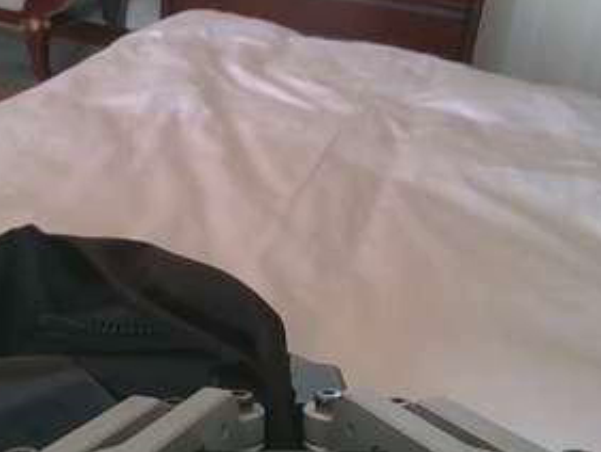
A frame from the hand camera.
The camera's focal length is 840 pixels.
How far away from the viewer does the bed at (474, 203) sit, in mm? 940 mm
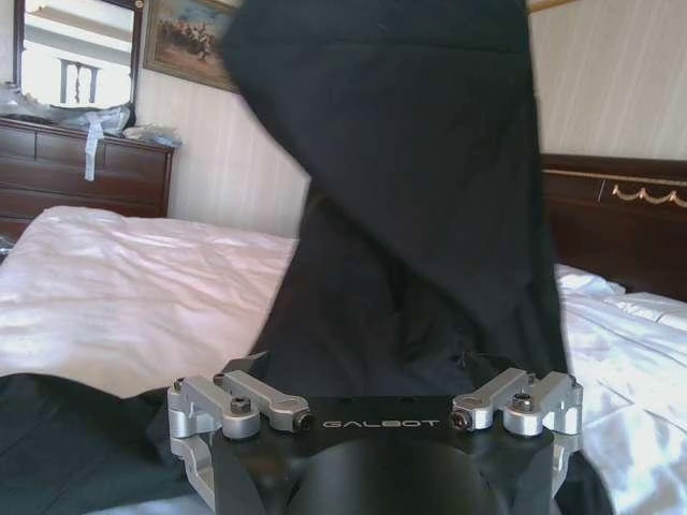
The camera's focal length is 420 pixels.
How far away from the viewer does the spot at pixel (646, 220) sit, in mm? 1715 mm
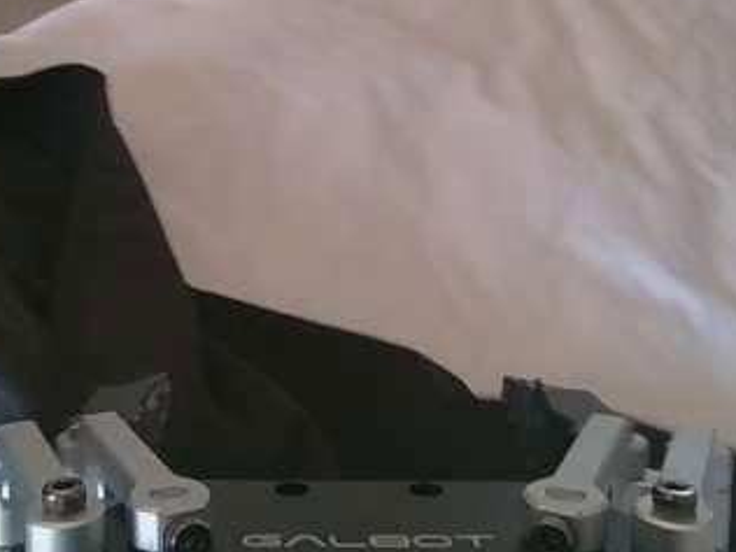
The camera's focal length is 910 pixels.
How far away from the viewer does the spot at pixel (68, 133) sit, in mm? 462 mm
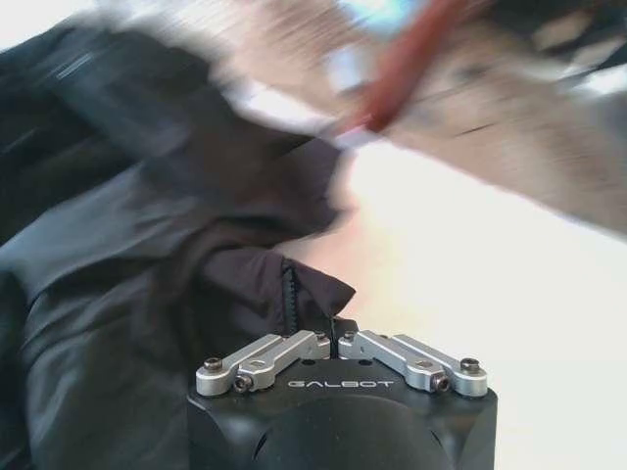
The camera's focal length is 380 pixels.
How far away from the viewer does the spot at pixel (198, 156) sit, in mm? 366 mm
